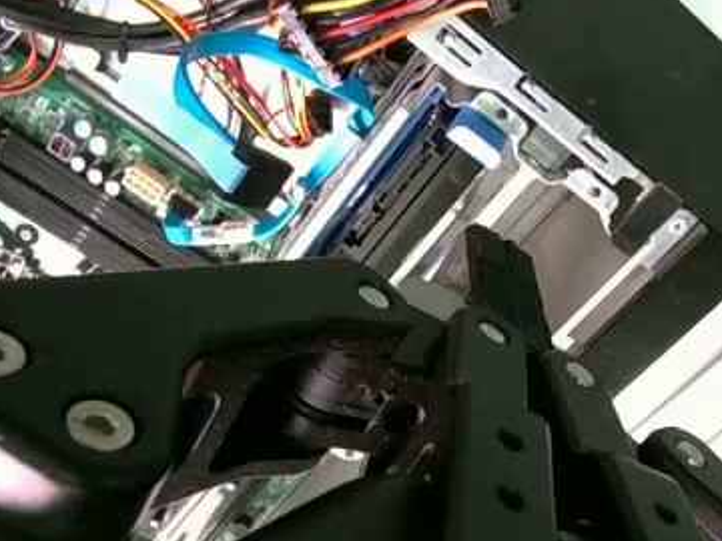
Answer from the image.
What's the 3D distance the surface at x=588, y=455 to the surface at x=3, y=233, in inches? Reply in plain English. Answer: The estimated distance from the surface at x=3, y=233 to the surface at x=588, y=455 is 15.2 in.
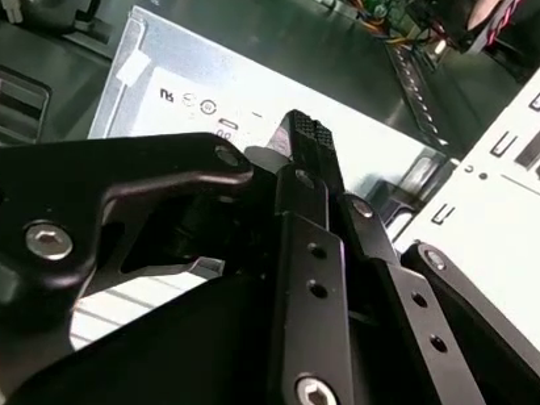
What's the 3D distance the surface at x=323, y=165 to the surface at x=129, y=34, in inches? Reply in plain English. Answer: The estimated distance from the surface at x=129, y=34 to the surface at x=323, y=165 is 4.0 in.
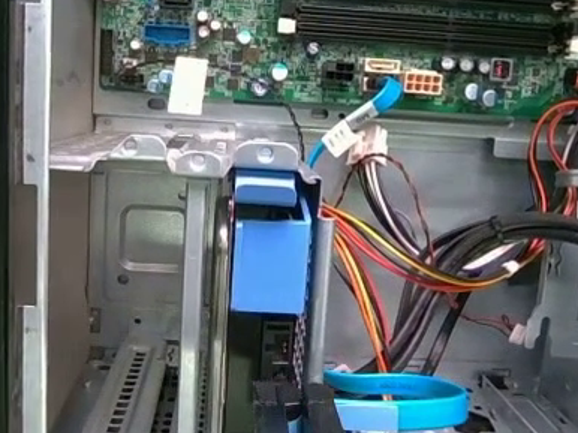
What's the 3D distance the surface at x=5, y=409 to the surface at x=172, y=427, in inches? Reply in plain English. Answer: The estimated distance from the surface at x=172, y=427 to the surface at x=5, y=409 is 4.1 in.
